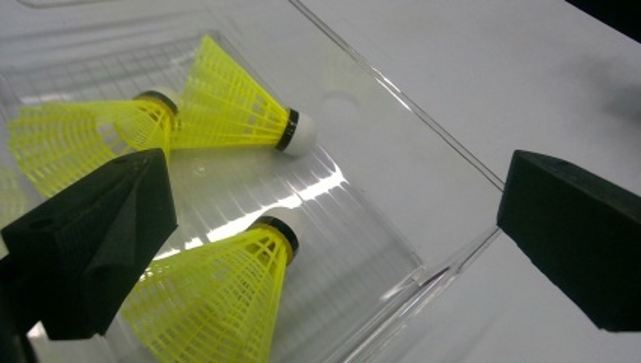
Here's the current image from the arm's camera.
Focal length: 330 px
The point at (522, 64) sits 36.8 cm from the camera.
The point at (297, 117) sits 19.6 cm from the camera.
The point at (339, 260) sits 18.4 cm from the camera.
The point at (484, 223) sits 22.3 cm from the camera.
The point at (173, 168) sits 19.3 cm from the camera.
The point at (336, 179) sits 21.6 cm from the camera.
